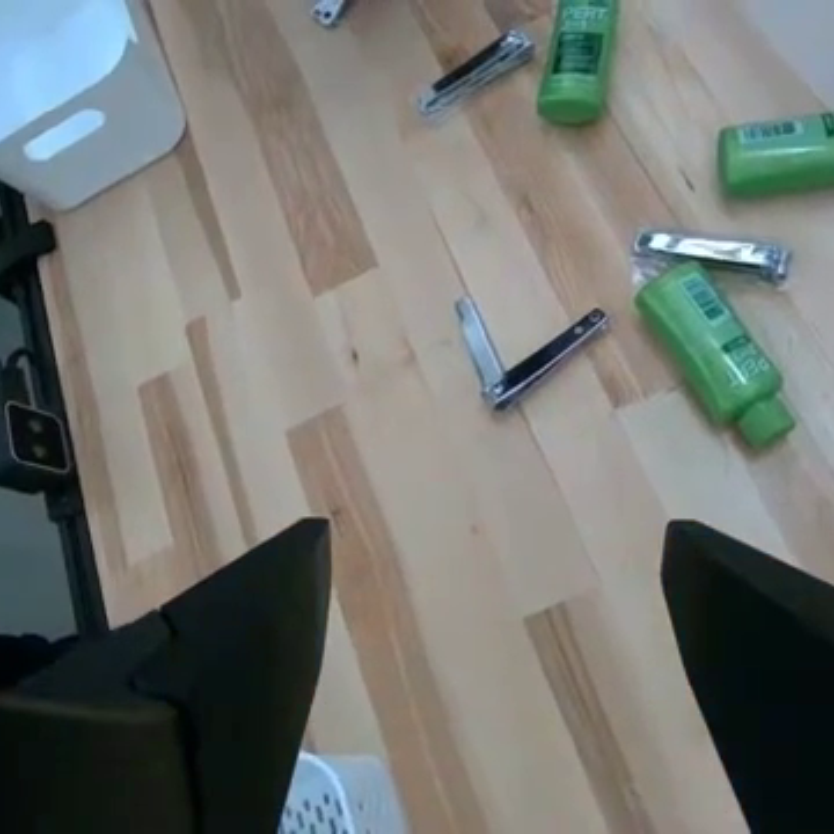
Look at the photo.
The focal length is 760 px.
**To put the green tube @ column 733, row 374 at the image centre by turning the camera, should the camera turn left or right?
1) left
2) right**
2

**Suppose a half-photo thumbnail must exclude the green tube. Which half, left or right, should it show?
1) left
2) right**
1

